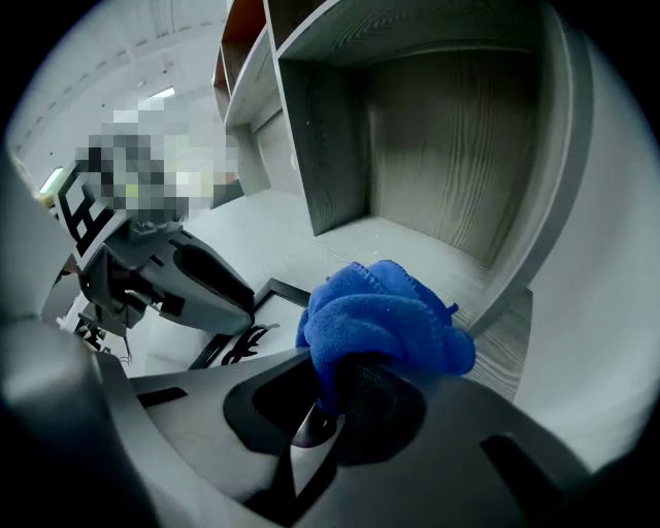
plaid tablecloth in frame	No.
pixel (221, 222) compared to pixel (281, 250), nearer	Pixel (281, 250).
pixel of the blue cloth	(383, 314)
